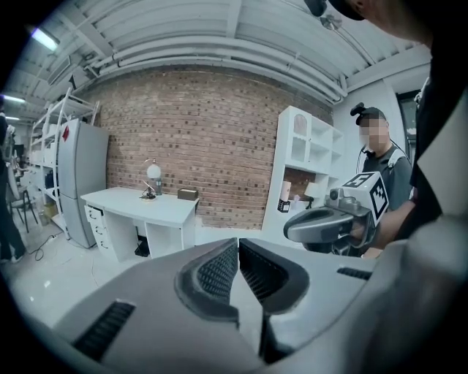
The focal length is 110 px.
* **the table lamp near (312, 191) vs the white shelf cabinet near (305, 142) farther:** the table lamp
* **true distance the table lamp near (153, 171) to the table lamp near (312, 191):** 176.8 cm
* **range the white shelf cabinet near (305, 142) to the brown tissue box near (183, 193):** 143.9 cm
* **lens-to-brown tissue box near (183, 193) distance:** 113.1 cm
